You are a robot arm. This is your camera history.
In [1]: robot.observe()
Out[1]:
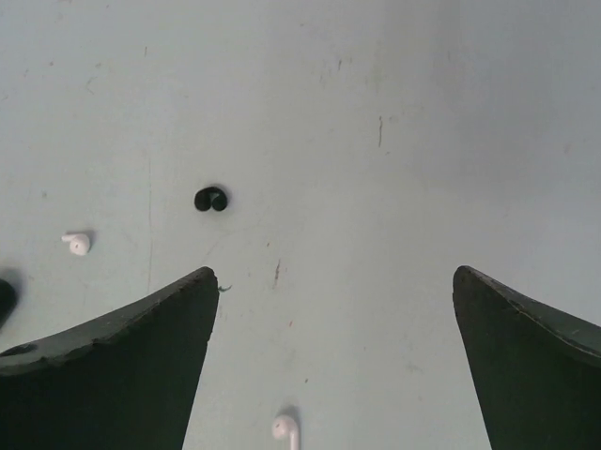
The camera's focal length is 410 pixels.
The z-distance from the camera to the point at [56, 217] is 15.3in.
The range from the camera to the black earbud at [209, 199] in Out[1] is 13.5in.
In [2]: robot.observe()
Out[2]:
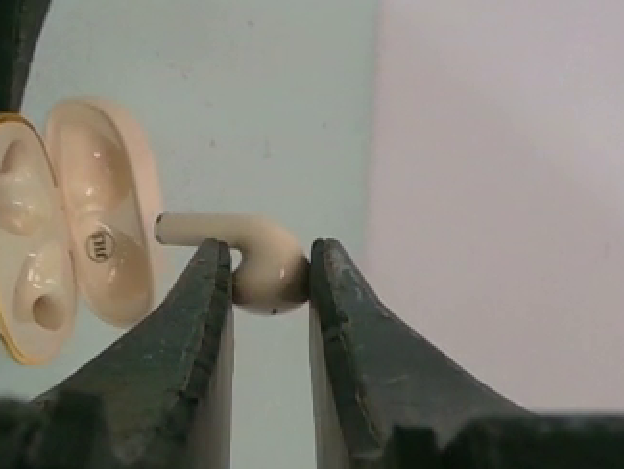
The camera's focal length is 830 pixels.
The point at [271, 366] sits 27.4in from the camera.
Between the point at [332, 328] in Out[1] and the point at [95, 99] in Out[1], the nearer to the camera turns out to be the point at [332, 328] in Out[1].
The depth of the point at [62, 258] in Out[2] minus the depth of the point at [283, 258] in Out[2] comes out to 1.2in.
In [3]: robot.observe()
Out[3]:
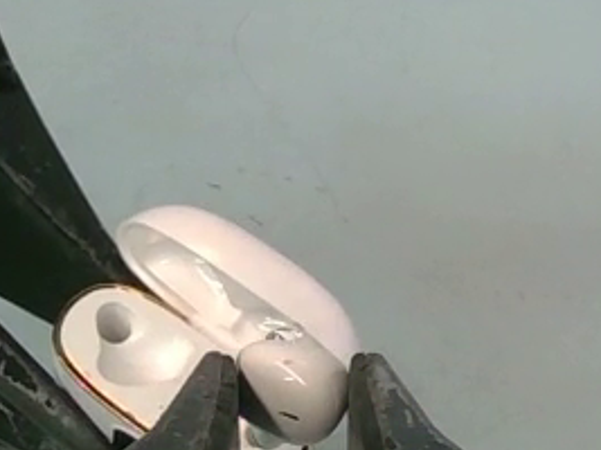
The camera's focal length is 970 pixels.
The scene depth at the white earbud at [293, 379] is 5.9in.
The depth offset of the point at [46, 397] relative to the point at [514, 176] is -16.9in.
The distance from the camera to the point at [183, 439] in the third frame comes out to 4.2in.
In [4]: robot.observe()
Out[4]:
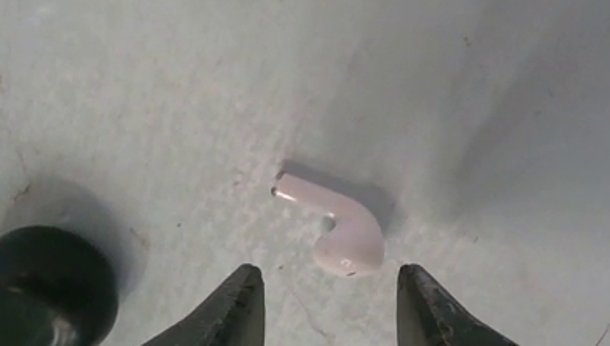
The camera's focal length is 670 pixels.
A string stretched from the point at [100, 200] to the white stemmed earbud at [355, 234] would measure 2.8in.
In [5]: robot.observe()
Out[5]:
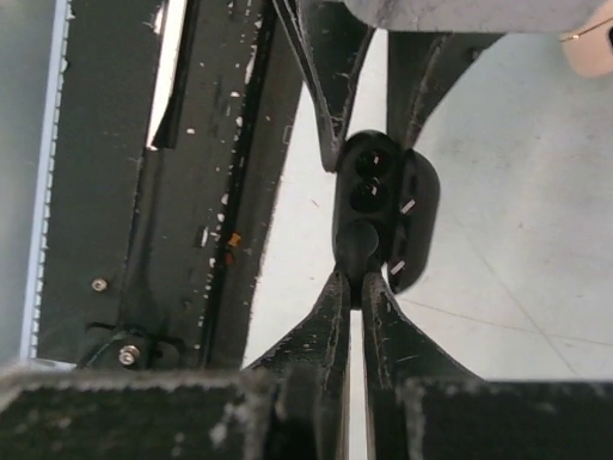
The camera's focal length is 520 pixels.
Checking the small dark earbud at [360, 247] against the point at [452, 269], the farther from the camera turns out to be the point at [452, 269].
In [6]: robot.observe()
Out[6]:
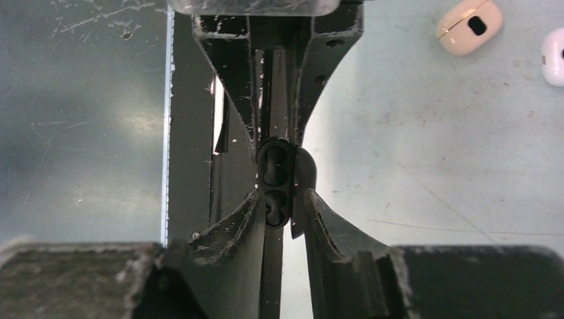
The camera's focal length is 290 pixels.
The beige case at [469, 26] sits 10.5in from the camera.
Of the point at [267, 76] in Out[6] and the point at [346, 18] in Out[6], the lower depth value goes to the point at [346, 18] in Out[6].
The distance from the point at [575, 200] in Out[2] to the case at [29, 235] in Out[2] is 25.0in.
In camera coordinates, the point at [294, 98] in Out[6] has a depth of 6.4in.
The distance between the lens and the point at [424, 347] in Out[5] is 3.5in.
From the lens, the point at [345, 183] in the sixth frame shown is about 12.7in away.
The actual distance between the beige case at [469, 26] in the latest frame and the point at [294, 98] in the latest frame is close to 8.6in.
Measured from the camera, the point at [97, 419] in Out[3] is 7.2in away.
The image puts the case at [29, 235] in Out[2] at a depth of 6.5in.
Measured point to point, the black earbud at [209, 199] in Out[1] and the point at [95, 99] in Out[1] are 6.5in apart.
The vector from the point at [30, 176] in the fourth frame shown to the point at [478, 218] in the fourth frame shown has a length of 4.7in.
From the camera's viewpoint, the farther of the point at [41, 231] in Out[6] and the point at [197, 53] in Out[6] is the point at [41, 231] in Out[6].
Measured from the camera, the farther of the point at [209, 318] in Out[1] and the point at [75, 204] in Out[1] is the point at [75, 204] in Out[1].
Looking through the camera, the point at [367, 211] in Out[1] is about 12.3in away.
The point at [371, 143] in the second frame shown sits 32.1in from the camera.
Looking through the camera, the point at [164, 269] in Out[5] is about 14.8in away.
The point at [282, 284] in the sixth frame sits 13.5in from the camera.
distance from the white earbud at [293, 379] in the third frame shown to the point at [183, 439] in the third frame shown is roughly 1.8in
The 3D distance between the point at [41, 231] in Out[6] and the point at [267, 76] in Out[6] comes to 15.7in.
